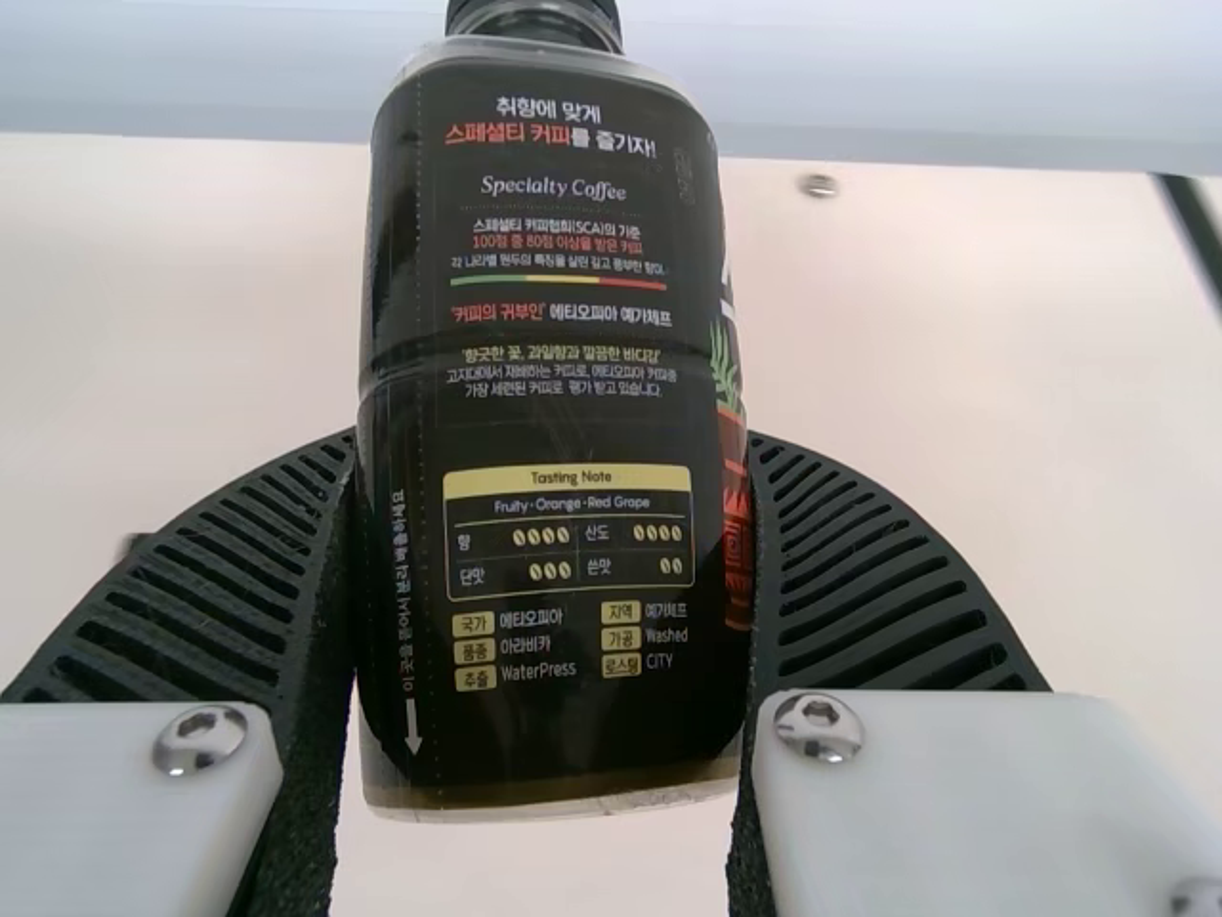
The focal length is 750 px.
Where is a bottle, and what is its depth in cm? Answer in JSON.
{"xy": [554, 501], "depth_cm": 9.1}
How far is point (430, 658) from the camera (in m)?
0.09
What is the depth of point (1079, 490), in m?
0.27
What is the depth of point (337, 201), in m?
0.33
